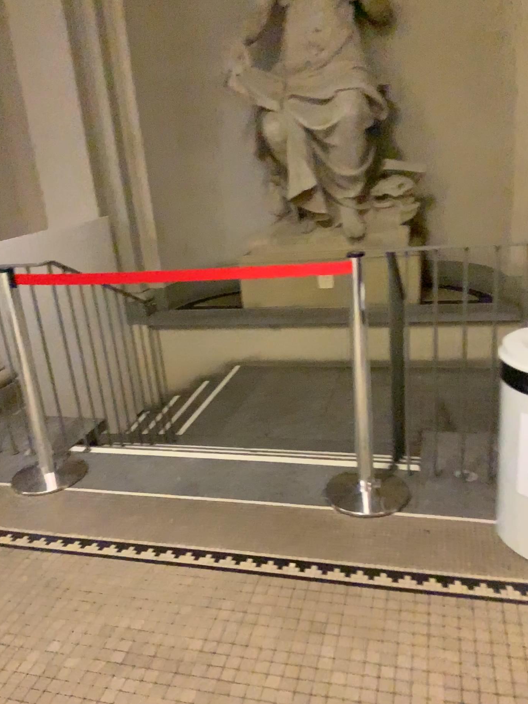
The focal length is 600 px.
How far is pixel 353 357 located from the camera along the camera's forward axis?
240 cm

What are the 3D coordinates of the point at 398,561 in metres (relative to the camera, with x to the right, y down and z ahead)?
(0.47, 0.73, 2.11)

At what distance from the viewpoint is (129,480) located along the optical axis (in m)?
2.86

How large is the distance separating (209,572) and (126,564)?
333 millimetres

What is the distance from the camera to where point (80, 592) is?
212cm

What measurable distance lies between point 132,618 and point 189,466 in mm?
974

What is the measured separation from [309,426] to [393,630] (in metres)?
2.50

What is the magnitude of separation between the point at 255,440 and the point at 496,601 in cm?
238

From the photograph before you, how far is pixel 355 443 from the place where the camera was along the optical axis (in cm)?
250

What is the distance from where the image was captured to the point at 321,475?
2768mm

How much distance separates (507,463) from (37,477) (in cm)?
211

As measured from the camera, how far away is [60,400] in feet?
15.9

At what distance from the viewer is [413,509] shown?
2.41 metres

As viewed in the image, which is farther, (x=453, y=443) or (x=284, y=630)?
(x=453, y=443)

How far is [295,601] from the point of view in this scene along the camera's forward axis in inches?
78.1

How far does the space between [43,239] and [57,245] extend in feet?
0.49

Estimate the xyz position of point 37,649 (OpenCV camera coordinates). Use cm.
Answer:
(-70, 93, 188)

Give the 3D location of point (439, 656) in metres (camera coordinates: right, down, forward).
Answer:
(0.50, 0.86, 1.73)

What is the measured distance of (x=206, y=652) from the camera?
1.81 m
